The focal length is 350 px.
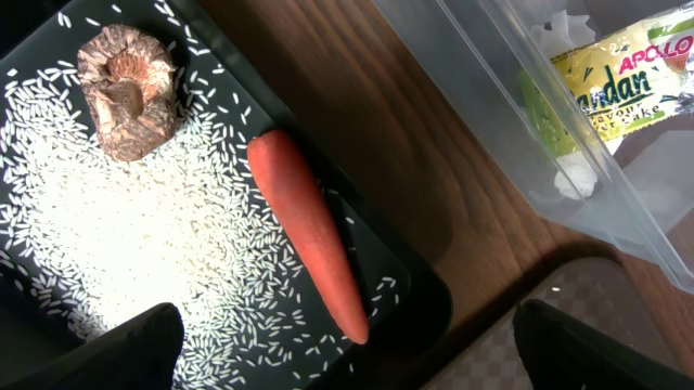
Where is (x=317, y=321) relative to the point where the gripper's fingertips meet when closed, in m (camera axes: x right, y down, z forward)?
(-0.020, 0.047, 0.130)

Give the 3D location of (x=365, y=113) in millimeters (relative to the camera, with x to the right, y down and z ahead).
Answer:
(10, -50, 214)

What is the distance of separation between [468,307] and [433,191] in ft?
0.292

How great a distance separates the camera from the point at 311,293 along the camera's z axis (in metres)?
0.221

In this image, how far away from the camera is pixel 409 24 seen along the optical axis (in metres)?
0.187

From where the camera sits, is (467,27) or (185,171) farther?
(185,171)

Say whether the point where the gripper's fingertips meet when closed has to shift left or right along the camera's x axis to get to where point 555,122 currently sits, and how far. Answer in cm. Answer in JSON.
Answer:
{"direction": "right", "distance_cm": 8.3}

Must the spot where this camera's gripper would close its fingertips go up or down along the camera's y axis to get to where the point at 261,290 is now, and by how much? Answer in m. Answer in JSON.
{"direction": "down", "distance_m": 0.025}

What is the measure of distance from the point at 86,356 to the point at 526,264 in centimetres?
25.8

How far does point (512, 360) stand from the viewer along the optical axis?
0.852 feet

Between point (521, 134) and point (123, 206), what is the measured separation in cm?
21.5

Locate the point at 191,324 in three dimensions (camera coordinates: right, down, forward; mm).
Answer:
(-96, 78, 211)

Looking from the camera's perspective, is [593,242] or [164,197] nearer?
[164,197]

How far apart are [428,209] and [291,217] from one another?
0.093 meters

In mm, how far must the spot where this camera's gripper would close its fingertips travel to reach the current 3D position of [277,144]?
110

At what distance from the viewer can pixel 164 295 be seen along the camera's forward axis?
206 millimetres

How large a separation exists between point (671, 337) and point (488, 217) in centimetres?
20.8

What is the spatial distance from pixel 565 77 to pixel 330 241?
159 mm

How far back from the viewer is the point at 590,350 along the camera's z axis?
0.068m

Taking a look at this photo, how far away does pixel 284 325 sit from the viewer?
0.221 metres

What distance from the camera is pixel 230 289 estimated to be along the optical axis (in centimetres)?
21.2

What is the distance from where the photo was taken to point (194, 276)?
20.7 centimetres

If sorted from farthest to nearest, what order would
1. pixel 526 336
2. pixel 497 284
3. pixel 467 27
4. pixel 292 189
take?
pixel 497 284
pixel 292 189
pixel 467 27
pixel 526 336

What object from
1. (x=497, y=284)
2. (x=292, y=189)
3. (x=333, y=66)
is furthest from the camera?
(x=497, y=284)

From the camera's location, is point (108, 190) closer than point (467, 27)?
No

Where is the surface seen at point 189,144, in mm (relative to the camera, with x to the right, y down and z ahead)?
(-89, -28, 195)

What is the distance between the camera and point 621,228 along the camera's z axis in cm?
16.5
